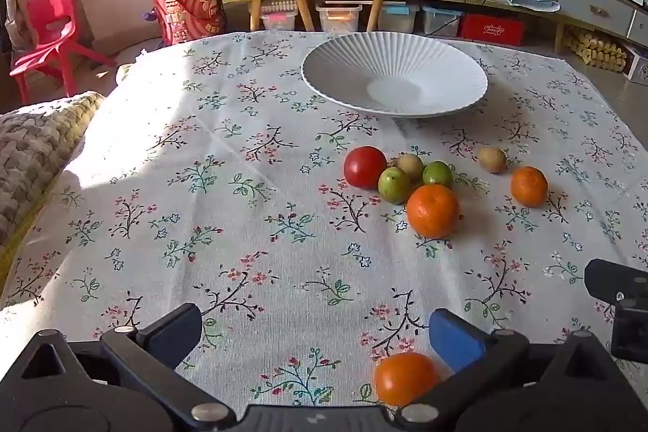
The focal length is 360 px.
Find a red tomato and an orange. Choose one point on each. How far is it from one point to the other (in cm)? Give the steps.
Red tomato: at (364, 162), depth ≈ 28.6 cm
Orange: at (433, 205), depth ≈ 24.6 cm
Offset across the image ≈ 5.8 cm
Depth offset = 28.6 − 24.6 = 4.0 cm
Total distance = √(offset across the image² + depth offset²) = √(5.8² + 4.0²) = 7.0 cm
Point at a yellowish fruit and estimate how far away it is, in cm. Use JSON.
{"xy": [492, 158], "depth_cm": 29.8}
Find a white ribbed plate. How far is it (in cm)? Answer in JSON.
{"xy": [388, 74], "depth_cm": 40.6}
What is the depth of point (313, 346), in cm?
21.9
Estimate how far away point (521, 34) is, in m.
1.14
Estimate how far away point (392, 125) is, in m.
0.35
